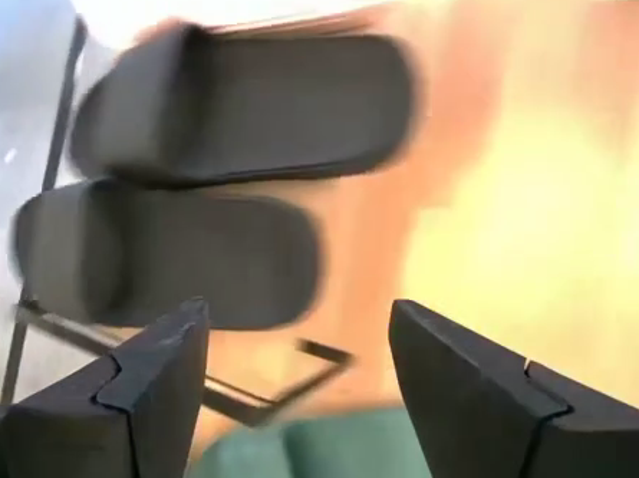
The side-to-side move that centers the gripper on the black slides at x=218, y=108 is 3 centimeters to the left.
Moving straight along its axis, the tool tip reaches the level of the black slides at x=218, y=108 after 18 centimeters.
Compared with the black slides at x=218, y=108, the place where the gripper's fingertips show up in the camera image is lower.
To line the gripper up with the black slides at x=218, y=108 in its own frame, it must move 4 centimeters up.
